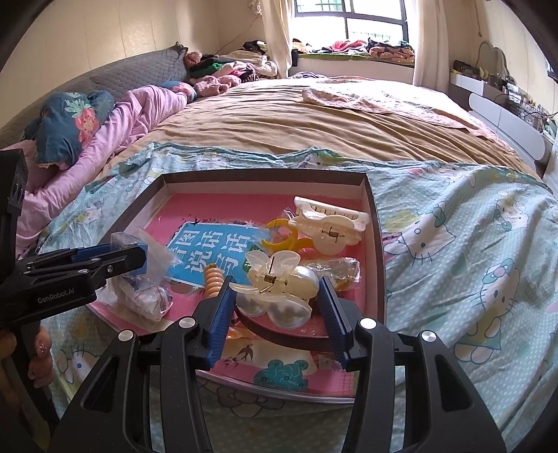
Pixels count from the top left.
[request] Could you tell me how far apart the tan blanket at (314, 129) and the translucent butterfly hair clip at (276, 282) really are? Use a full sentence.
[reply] The vector from the tan blanket at (314, 129) to the translucent butterfly hair clip at (276, 282) has a length of 42.9 cm.
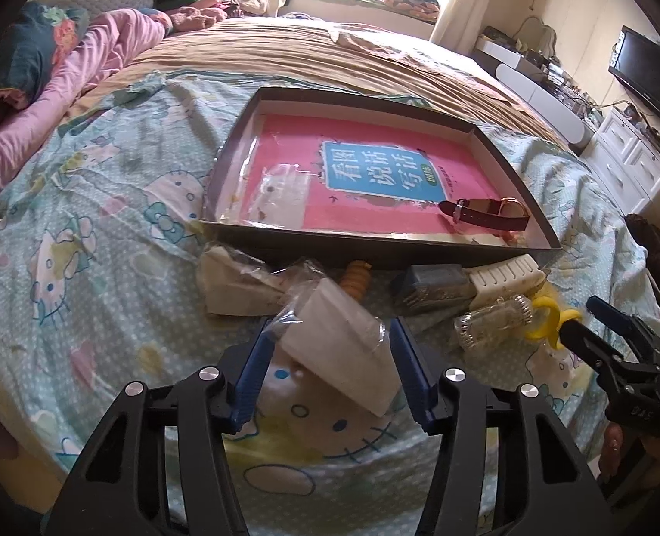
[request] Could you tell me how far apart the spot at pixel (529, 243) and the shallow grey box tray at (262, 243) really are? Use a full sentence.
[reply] The vector from the spot at pixel (529, 243) to the shallow grey box tray at (262, 243) has a length of 26.2 cm.
